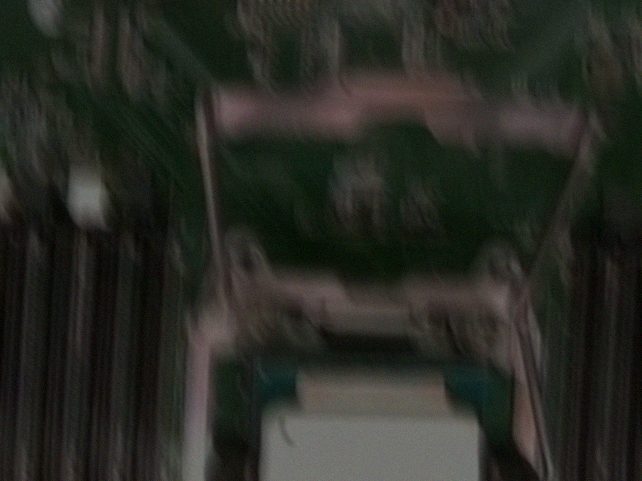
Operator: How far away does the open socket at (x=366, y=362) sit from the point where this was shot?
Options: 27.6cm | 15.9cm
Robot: 15.9cm
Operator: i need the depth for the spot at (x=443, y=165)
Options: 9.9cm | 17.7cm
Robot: 17.7cm
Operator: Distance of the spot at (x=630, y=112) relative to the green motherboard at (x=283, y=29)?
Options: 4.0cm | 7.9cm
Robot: 7.9cm
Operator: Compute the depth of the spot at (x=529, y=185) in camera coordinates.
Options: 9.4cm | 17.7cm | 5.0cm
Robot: 17.7cm
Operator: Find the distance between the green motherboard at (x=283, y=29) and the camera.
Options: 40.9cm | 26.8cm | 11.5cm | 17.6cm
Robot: 17.6cm
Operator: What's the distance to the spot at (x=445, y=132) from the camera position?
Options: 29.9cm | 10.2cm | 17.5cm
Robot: 17.5cm
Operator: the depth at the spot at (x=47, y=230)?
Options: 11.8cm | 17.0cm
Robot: 17.0cm
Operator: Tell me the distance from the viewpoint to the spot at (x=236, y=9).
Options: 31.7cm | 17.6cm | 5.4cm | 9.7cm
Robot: 17.6cm
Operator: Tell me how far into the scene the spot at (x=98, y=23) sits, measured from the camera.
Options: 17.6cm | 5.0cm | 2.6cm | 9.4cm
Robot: 17.6cm
